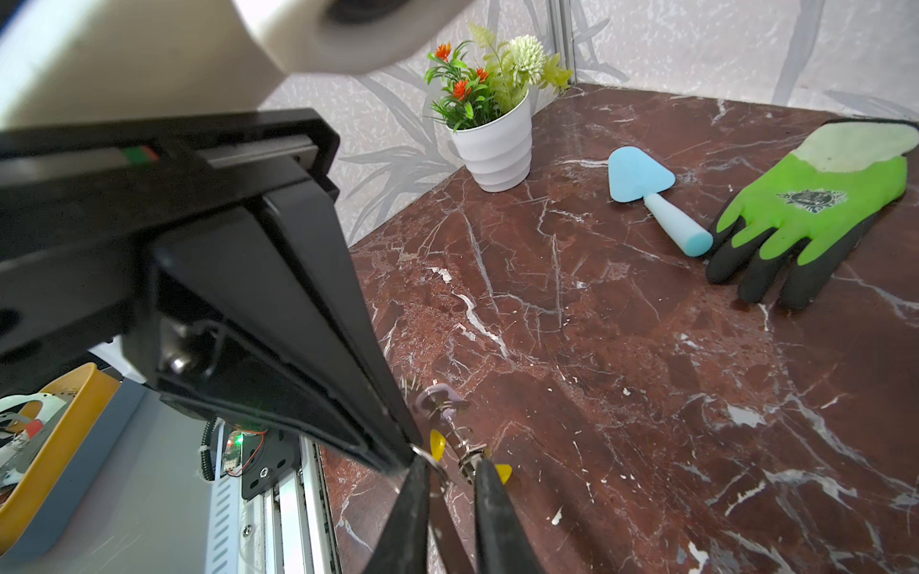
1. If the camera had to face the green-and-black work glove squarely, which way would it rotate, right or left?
right
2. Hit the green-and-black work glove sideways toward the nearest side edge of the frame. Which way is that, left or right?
right
